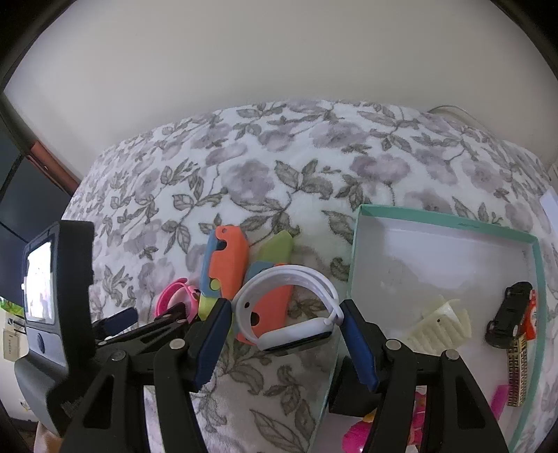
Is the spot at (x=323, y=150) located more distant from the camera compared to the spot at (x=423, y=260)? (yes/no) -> yes
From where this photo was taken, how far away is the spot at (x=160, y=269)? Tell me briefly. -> Somewhere near 0.223m.
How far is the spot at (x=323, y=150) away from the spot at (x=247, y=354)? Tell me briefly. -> About 0.235m, straight-line.
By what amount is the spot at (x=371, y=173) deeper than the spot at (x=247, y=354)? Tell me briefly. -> Around 0.046m, I think.
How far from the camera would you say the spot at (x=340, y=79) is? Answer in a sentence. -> I'd estimate 0.271m.
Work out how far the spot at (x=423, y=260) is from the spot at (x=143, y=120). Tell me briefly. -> About 0.675m apart.
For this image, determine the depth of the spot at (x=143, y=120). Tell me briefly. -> Roughly 0.424m.
